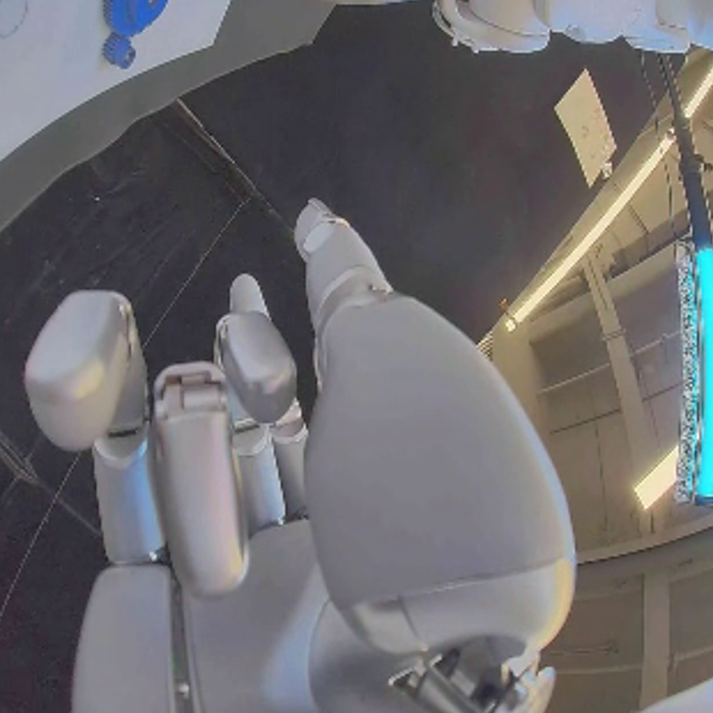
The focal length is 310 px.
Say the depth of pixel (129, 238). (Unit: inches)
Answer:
~24.2 inches.
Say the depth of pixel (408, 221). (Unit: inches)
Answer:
~37.8 inches.
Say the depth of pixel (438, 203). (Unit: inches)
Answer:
~37.2 inches.
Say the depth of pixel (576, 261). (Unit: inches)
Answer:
~82.3 inches.
